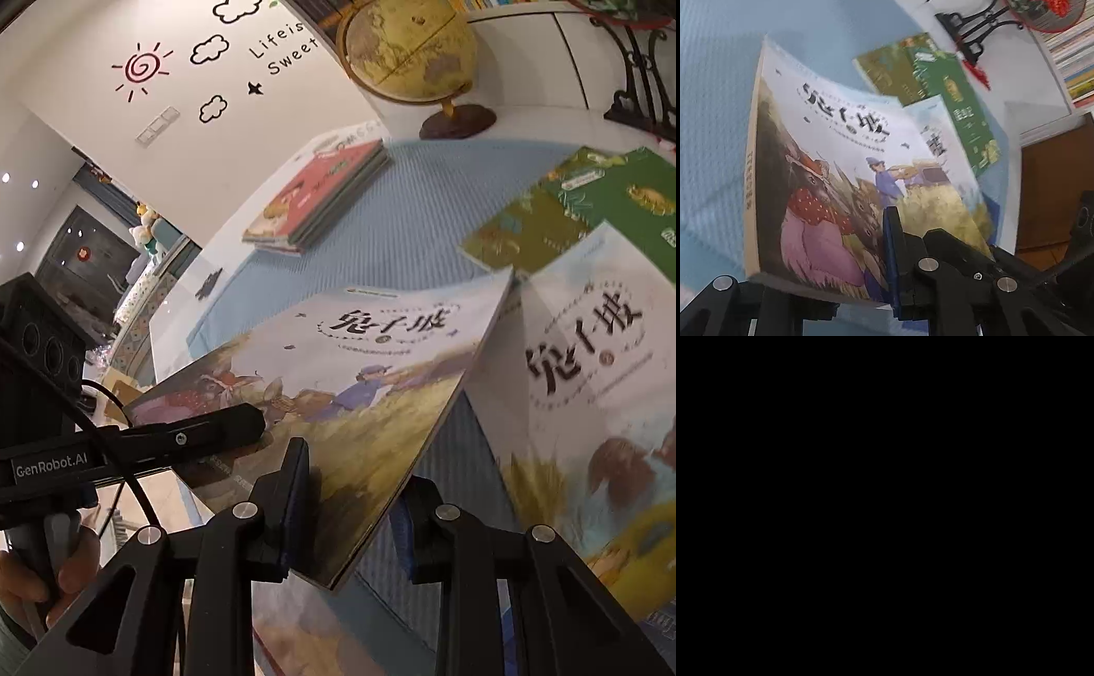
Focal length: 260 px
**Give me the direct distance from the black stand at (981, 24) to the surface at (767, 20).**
47.2 cm

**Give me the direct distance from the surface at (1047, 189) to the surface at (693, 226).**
70.3 cm

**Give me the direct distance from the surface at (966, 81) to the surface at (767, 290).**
47.4 cm

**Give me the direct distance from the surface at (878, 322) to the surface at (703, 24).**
32.6 cm

